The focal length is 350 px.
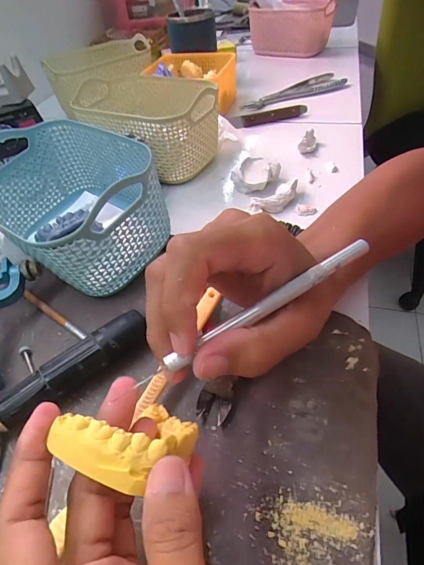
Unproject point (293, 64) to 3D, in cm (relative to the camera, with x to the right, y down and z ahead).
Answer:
(18.0, -48.1, 77.4)

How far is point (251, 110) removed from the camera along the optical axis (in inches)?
22.78

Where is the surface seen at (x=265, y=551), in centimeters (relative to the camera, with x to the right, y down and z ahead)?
(2.6, 13.3, 17.3)

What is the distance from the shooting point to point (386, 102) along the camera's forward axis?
1193 mm

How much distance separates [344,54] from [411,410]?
757 millimetres

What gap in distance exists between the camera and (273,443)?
0.209 metres

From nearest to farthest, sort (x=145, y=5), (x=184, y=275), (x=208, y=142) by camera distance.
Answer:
(x=184, y=275)
(x=208, y=142)
(x=145, y=5)

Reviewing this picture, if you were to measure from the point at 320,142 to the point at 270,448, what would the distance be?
40.4cm

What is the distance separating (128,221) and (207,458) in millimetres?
170

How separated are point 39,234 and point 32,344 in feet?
0.356

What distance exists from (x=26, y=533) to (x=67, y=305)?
196 mm

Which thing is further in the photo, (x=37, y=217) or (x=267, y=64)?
(x=267, y=64)

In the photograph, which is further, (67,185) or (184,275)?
(67,185)

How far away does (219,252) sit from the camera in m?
0.141

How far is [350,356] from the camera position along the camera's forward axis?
246mm

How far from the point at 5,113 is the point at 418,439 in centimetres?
69.4

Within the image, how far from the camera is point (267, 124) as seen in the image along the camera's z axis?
528mm

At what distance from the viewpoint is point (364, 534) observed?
0.174 m

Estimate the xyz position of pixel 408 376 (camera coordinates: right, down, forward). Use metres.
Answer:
(0.296, 0.143, 0.530)

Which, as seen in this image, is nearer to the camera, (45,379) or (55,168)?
(45,379)

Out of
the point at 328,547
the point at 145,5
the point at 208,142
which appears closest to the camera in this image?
the point at 328,547

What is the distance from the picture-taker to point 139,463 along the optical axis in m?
0.137

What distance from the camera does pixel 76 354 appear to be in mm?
232
